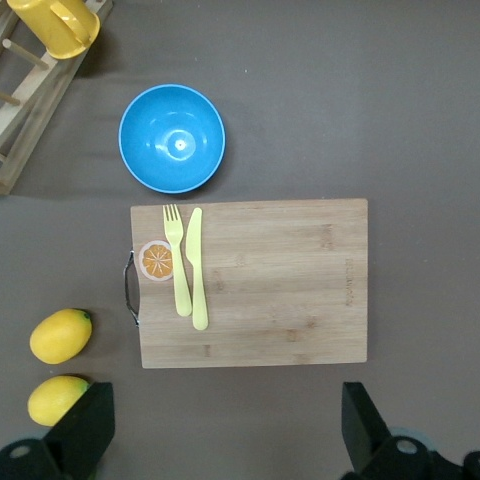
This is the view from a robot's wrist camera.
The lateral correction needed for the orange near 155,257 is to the left.
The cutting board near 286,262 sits 0.384 metres from the gripper's fingertips.
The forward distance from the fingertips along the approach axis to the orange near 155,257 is 0.376 metres.
